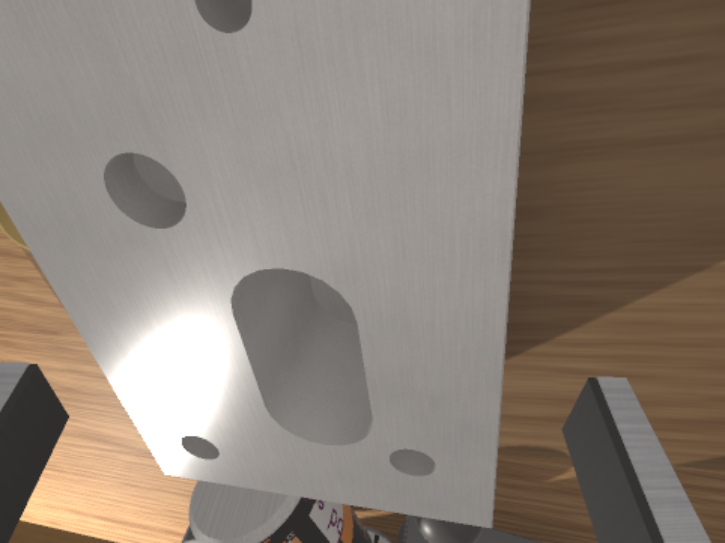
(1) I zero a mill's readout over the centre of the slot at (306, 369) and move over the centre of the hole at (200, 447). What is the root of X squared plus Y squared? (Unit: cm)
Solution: 7.4
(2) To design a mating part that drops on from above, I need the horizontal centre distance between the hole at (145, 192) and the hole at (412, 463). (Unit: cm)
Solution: 12.0
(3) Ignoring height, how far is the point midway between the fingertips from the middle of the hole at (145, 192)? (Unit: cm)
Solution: 5.6
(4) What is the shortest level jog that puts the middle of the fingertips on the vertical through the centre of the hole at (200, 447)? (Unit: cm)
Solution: 10.8
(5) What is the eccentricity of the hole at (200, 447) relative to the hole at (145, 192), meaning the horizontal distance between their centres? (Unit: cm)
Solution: 11.5
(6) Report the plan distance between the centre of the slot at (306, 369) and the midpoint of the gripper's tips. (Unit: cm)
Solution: 3.5
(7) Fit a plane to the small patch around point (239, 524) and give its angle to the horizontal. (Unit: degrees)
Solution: 90
